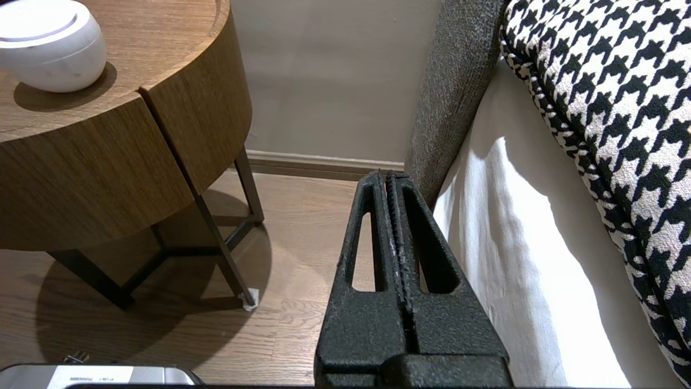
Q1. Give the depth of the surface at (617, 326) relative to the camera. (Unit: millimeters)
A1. 215 mm

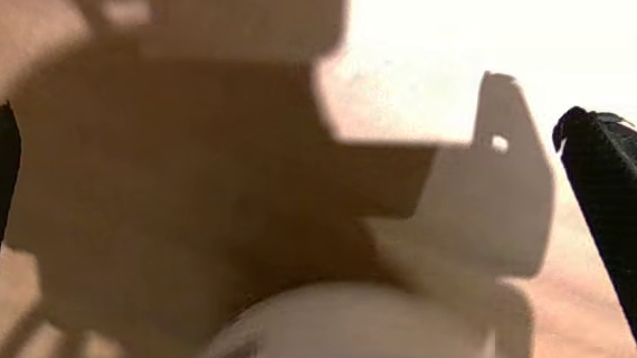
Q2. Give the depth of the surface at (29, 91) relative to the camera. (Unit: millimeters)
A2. 167 mm

